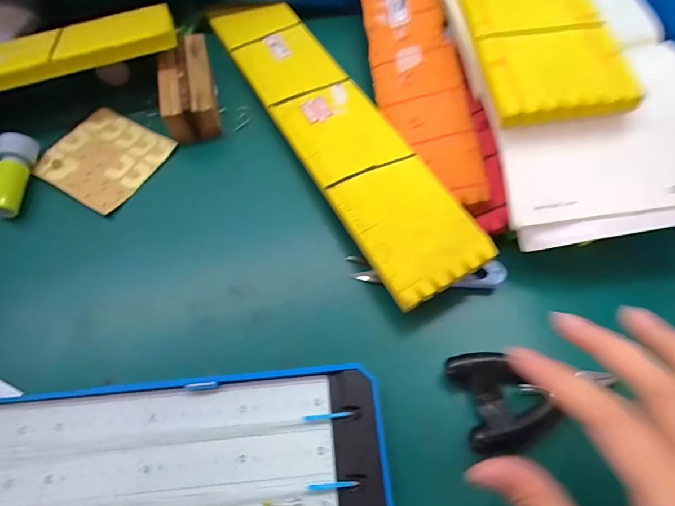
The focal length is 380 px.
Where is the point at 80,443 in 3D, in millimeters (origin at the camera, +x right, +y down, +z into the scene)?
(-143, 106, 214)

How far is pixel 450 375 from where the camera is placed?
0.223 m

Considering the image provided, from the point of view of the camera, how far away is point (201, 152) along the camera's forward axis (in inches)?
12.42

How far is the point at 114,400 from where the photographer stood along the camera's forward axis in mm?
222

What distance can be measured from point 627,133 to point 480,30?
11.9 centimetres

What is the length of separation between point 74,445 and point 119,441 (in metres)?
0.025

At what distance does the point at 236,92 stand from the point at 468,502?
13.59 inches

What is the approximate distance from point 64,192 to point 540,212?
1.094ft

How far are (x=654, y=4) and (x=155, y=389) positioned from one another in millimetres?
421

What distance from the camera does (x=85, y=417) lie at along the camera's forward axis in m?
0.219

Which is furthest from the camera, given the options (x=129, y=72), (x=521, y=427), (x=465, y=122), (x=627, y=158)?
(x=129, y=72)

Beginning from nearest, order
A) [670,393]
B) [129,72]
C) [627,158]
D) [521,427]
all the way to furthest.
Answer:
[670,393], [521,427], [627,158], [129,72]

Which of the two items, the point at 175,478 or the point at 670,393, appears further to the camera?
the point at 175,478

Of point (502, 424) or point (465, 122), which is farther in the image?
point (465, 122)

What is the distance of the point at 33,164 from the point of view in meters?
0.293

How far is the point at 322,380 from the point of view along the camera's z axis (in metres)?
0.231

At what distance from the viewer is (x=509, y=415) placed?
210 millimetres

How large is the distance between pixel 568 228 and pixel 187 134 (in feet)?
0.921

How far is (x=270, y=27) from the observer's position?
0.351 m

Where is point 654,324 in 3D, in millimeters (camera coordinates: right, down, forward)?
(147, 33, 178)

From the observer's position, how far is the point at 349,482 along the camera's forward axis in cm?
20.5

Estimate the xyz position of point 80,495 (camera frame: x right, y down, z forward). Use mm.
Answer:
(-135, 128, 203)
